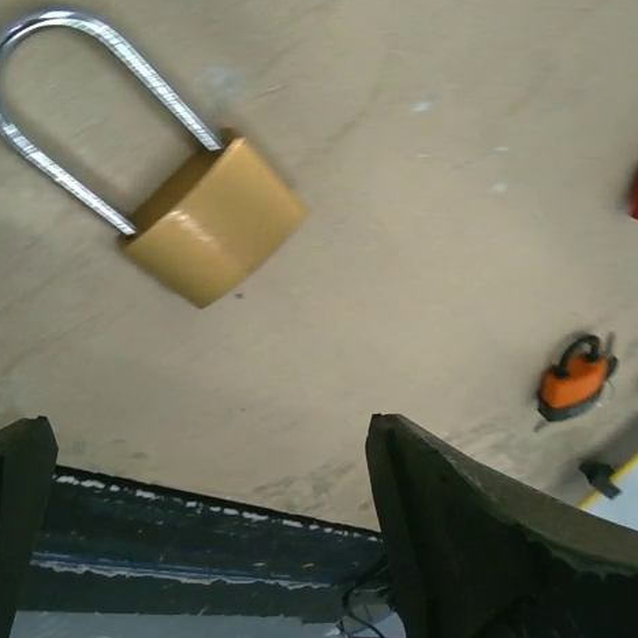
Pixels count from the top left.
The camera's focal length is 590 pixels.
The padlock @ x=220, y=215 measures 46mm across.
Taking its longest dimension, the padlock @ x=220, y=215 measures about 109mm.
